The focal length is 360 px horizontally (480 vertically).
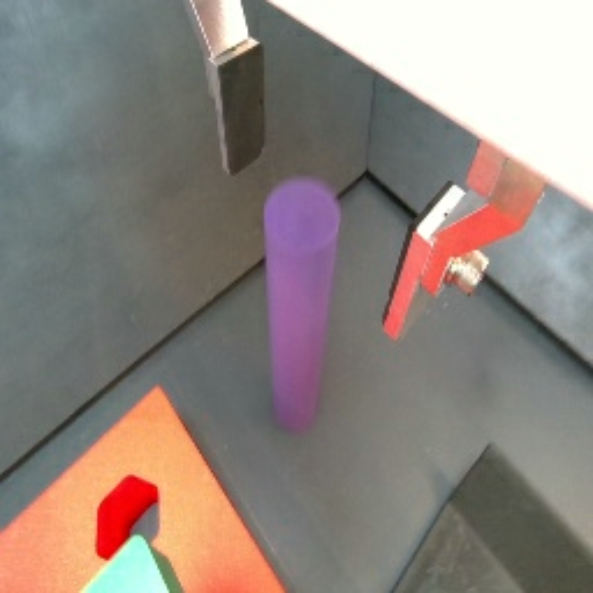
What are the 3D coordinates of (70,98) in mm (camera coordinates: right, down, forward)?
(-152, -105, 250)

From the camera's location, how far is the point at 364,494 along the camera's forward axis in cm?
24.8

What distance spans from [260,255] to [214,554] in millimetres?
194

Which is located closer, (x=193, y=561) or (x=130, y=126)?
(x=193, y=561)

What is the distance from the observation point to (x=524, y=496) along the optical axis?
0.21 metres

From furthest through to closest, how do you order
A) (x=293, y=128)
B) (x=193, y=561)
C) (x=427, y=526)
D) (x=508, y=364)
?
1. (x=293, y=128)
2. (x=508, y=364)
3. (x=427, y=526)
4. (x=193, y=561)

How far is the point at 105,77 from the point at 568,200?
36.7 cm

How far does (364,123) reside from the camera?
1.244 ft

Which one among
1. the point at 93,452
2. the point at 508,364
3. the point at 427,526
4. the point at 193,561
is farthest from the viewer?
the point at 508,364

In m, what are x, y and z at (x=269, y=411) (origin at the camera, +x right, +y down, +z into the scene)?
(-0.015, 0.063, 0.274)

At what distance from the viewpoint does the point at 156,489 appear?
23.4 cm

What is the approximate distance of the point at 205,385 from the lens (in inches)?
11.16

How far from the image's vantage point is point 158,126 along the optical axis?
0.28 m

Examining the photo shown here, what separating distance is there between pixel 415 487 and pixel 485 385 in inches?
3.51

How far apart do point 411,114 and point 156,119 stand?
240 millimetres

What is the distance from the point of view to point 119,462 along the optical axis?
0.678 ft

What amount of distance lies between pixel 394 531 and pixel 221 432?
130mm

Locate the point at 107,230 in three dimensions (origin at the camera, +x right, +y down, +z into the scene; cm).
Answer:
(-13.4, -3.8, 26.6)

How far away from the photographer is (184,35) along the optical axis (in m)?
0.28

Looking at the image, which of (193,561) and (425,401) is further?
(425,401)

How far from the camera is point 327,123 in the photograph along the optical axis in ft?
1.16

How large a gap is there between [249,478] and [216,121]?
21.3 centimetres

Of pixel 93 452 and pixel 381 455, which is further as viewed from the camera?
pixel 381 455
